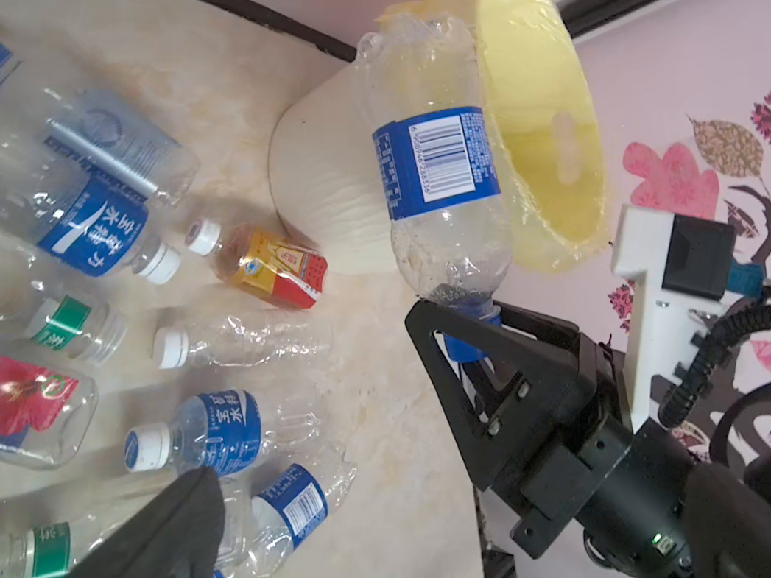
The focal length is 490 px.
If this image were split down the middle into two tiles, which tile would hold the white cap near (149,440), right or left?
a) right
b) left
b) left
A hand reaching in from which edge of the photo is less likely to knock the white cap near (149,440), right or left?
a) right
b) left
a) right
